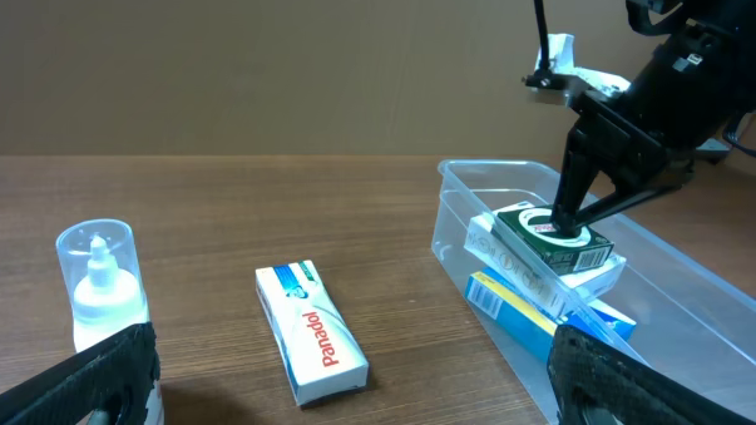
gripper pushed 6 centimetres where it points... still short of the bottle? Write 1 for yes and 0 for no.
1
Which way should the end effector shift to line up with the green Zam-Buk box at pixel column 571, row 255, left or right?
Right
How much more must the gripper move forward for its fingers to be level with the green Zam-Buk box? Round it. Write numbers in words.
Nineteen centimetres
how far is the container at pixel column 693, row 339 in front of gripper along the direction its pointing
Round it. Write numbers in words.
Fifteen centimetres
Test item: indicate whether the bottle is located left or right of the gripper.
Left
